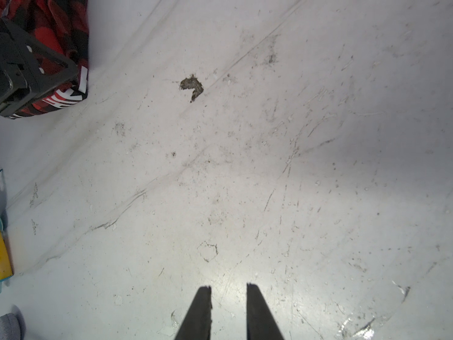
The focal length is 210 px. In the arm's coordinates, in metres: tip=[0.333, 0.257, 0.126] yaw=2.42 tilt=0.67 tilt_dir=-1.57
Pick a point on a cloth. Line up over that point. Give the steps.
Cloth: pixel (52, 19)
Spot straight below the gripper: (278, 239)
Error right in the picture ≈ -0.296 m
Error up in the picture ≈ 0.261 m
Picture right, in the arm's axes = (cos(yaw), sin(yaw)) = (cos(2.42), sin(2.42)) = (-0.751, 0.661)
Picture up, in the arm's axes = (-sin(yaw), cos(yaw)) = (-0.661, -0.751)
Move = error right * picture right + error up * picture up = -0.296 * (-0.751, 0.661) + 0.261 * (-0.661, -0.751) = (0.050, -0.392) m
New position = tip + move = (0.333, 0.257) + (0.050, -0.392) = (0.383, -0.135) m
Length of the move = sqrt(0.050^2 + (-0.392)^2) = 0.395 m
Already lined up (within 0.02 m)? 0.395 >= 0.02, so no
